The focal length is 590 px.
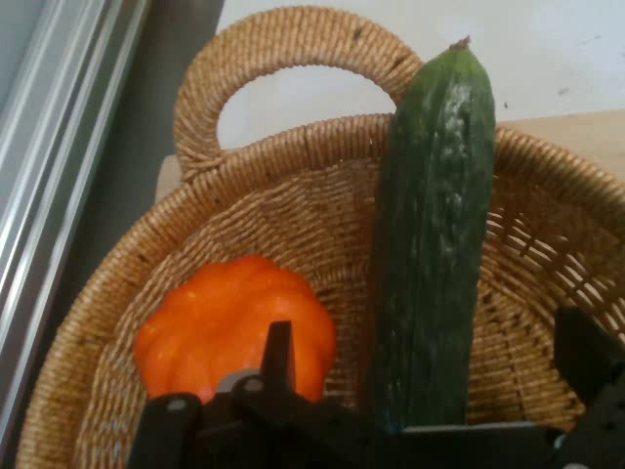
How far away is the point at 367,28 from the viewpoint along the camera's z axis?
0.205 metres

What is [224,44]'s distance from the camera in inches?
8.30

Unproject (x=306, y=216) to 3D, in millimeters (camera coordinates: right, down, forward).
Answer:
(-3, -8, 273)

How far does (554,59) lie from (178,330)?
24.2cm

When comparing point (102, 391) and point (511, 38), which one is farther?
point (511, 38)

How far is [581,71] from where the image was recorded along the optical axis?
31.3 centimetres

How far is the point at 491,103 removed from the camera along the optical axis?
0.640 feet

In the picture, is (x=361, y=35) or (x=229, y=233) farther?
(x=229, y=233)

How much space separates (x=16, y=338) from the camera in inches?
17.50

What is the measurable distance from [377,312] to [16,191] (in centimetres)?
35.4

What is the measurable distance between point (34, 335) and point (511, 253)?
368mm

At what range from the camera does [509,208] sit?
9.58 inches

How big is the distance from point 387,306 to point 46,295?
35.7 centimetres

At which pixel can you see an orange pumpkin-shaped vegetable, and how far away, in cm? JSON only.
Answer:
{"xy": [226, 323], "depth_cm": 22.7}

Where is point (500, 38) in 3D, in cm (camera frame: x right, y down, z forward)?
(10.5, -10.9, 33.4)

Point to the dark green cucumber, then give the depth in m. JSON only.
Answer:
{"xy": [435, 216], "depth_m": 0.191}

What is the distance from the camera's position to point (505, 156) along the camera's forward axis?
0.222 meters

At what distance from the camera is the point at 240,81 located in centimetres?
21.1

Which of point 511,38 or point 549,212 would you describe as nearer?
point 549,212
